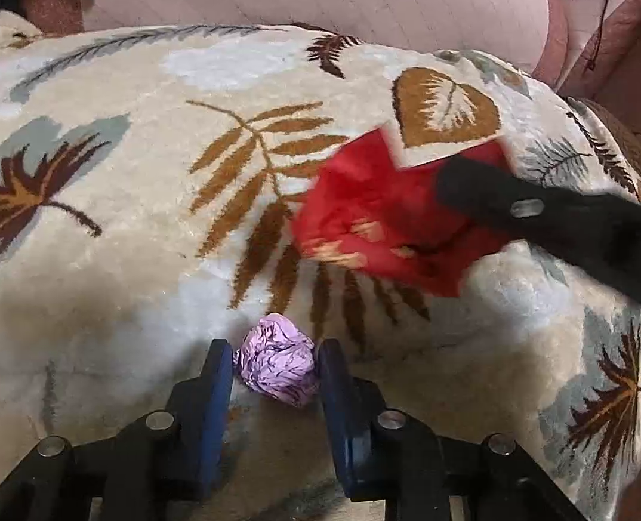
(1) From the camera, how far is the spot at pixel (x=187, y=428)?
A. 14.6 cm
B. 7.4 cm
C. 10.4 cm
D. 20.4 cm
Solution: B
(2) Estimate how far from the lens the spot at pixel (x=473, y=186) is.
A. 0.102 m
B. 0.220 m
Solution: A
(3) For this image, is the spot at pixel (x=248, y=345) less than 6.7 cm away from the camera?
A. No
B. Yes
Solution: A
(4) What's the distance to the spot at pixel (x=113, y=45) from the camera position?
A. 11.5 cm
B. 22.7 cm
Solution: B
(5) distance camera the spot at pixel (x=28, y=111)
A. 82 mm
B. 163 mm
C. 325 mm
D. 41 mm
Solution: B
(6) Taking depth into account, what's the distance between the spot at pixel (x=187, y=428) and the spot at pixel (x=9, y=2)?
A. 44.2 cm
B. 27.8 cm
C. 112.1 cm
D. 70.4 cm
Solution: A
